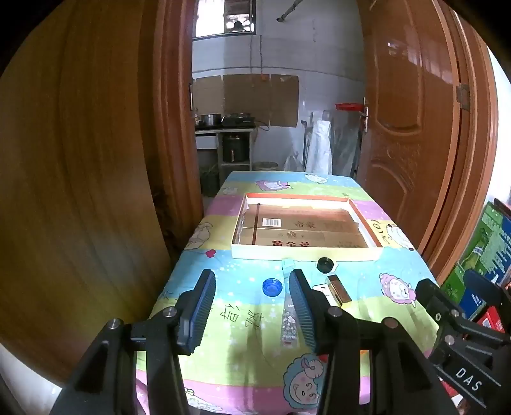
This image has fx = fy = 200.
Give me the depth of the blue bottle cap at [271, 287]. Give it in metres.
About 0.291 metres.
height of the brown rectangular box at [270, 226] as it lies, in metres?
I'd say 0.034 metres.
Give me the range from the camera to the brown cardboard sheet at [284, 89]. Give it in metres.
Around 1.868 metres.
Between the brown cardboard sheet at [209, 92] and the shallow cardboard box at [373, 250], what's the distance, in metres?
The distance is about 2.387 metres.
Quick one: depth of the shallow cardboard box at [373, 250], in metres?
The depth is 0.324 metres.
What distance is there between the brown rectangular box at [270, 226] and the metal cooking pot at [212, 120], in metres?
Approximately 1.733 metres.
